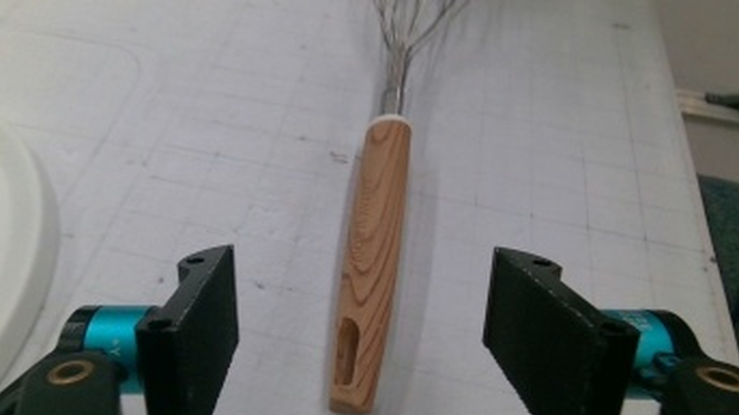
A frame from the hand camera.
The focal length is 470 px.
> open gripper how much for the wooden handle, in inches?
0.7 inches
